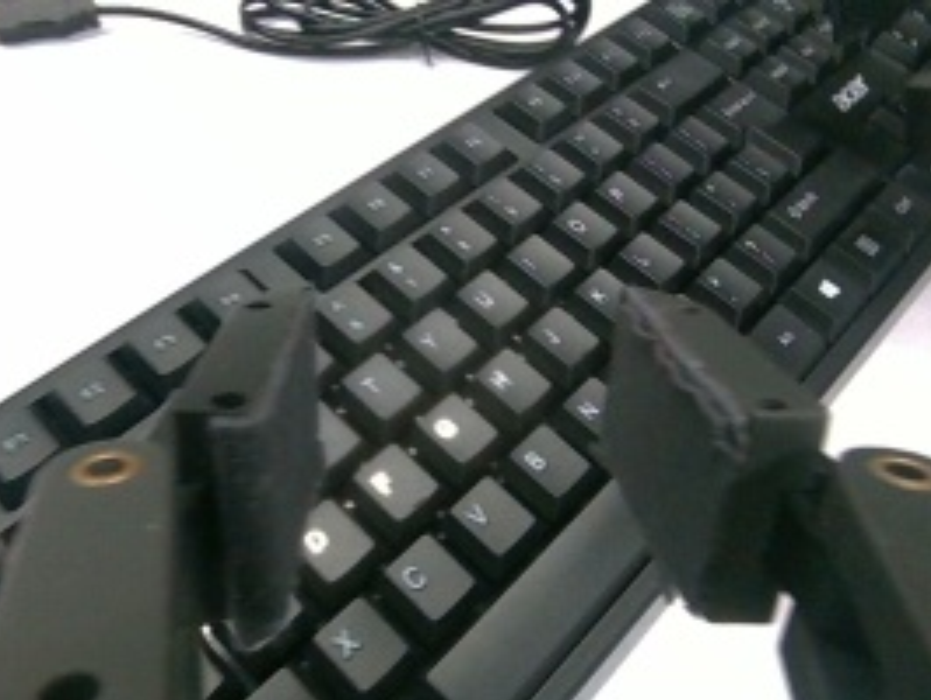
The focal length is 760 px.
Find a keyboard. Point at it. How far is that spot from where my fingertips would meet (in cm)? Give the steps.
Where the fingertips would meet: at (446, 387), depth: about 10.8 cm
Keyboard: at (652, 169), depth: about 21.5 cm
Forward = object depth - fingertip depth = 21.5 - 10.8 = 10.7 cm
Right of the fingertips: about 6.3 cm
Down from the fingertips: about -6.7 cm
Straight-line distance = sqrt(forward^2 + right^2 + down^2) = sqrt(10.7^2 + 6.3^2 + (-6.7)^2) = 14.1 cm
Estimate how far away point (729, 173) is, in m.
0.222
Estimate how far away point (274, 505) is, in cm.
8.5
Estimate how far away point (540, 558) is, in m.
0.155
